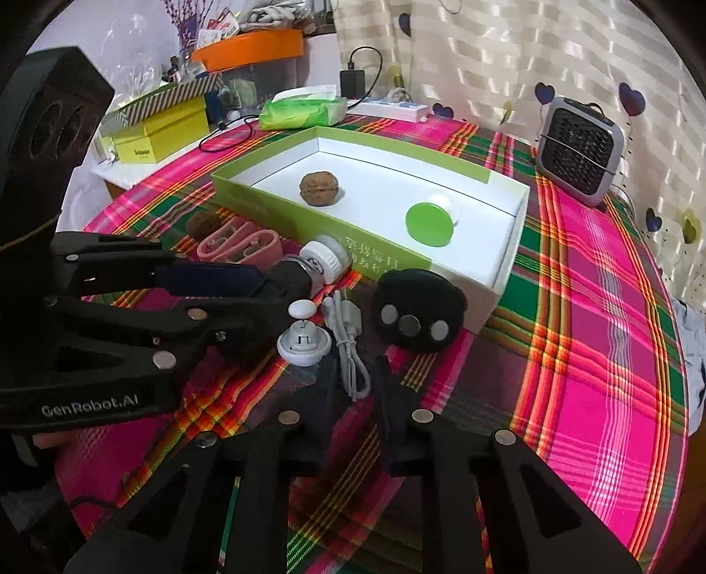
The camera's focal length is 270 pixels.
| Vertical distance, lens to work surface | 0.12 m |
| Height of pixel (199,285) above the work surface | 0.03 m |
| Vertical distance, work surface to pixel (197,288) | 0.03 m |
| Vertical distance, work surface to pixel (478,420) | 0.00 m |
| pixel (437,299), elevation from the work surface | 0.03 m |
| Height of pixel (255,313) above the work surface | 0.03 m |
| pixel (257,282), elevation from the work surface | 0.02 m |
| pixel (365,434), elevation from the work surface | 0.00 m |
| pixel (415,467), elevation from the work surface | 0.04 m |
